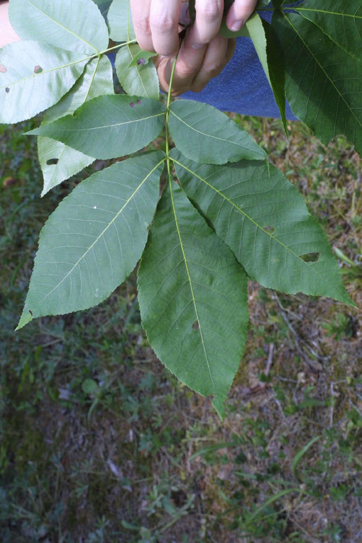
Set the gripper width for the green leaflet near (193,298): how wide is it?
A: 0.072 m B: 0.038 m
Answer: A
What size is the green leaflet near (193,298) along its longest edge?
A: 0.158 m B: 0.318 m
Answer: A
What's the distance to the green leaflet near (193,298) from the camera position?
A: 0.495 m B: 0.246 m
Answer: A
